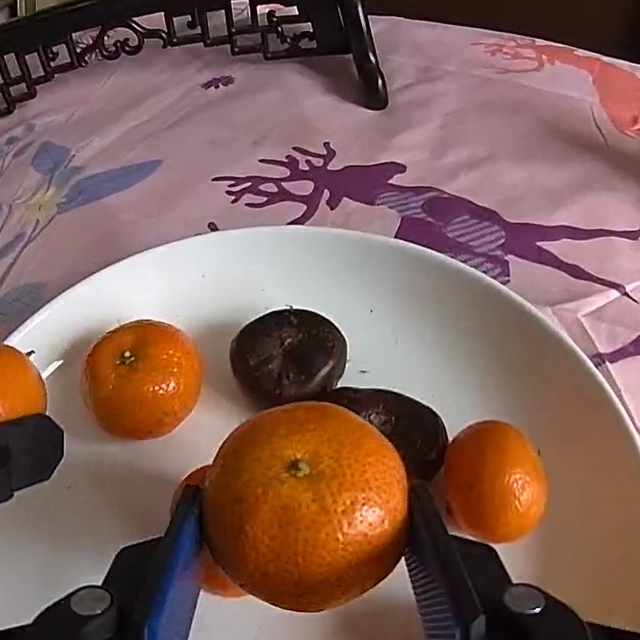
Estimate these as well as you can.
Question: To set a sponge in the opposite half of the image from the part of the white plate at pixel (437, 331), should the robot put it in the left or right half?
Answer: left

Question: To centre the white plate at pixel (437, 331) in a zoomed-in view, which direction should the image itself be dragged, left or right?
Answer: left

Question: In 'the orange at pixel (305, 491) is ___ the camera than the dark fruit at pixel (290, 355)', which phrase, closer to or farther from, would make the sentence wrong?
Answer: farther from

